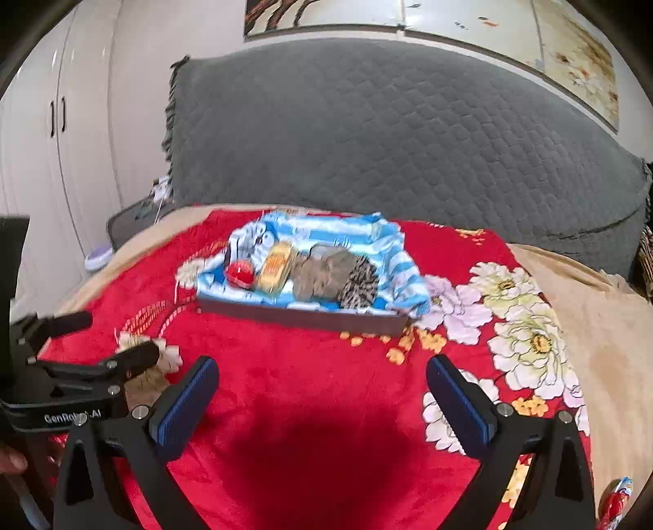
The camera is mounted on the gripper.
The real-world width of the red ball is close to 45 mm.
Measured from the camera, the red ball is 378 mm away.
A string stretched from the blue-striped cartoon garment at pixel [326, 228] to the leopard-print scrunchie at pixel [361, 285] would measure 191 mm.
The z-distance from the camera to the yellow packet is 385 mm.
